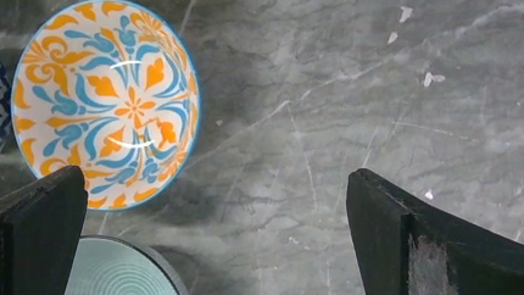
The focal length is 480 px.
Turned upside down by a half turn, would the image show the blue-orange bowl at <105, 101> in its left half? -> No.
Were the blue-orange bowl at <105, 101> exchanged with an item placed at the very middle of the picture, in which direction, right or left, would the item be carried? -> Left.
